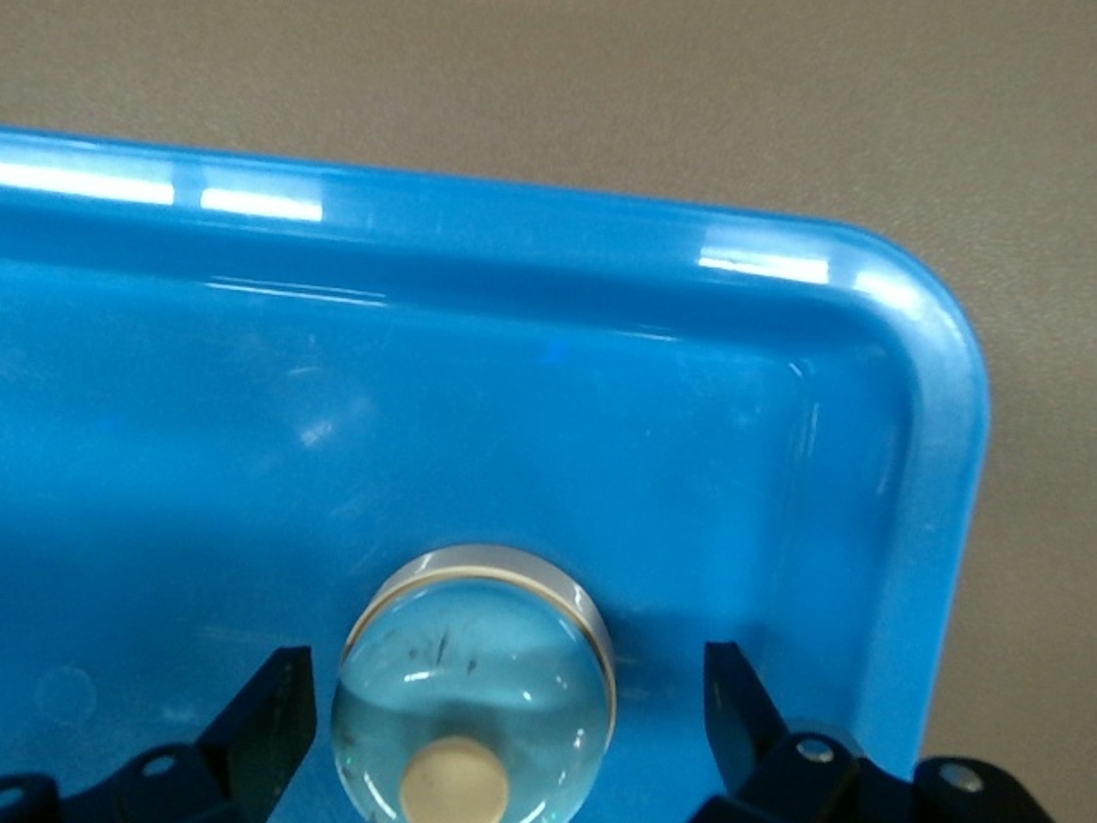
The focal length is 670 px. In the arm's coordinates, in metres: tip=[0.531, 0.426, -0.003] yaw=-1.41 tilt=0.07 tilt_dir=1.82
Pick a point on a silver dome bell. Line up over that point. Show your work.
Silver dome bell: pixel (475, 688)
Where the gripper would land: (508, 655)
Offset right in the picture ≈ -0.002 m
Offset up in the picture ≈ 0.012 m (measured parallel to the ground, though from here the point appears below the landing spot)
Picture right, in the arm's axes = (cos(yaw), sin(yaw)) = (cos(-1.41), sin(-1.41)) = (0.160, -0.987)
Picture up, in the arm's axes = (-sin(yaw), cos(yaw)) = (0.987, 0.160)
Move = offset right × picture right + offset up × picture up = -0.002 × (0.160, -0.987) + 0.012 × (0.987, 0.160) = (0.012, 0.004) m
New position = tip + move = (0.531, 0.426) + (0.012, 0.004) = (0.543, 0.430) m
Length of the move = √(0.012² + 0.004²) = 0.013 m
Lined up already (within 0.02 m)? 0.013 < 0.02, so yes
